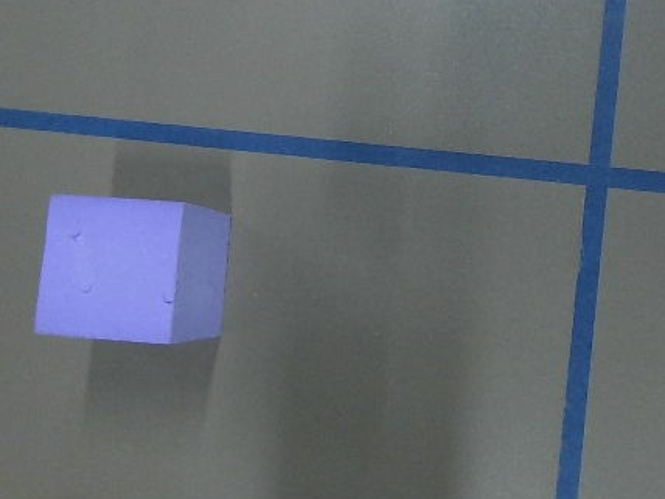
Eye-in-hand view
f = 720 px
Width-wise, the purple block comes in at 0.08 m.
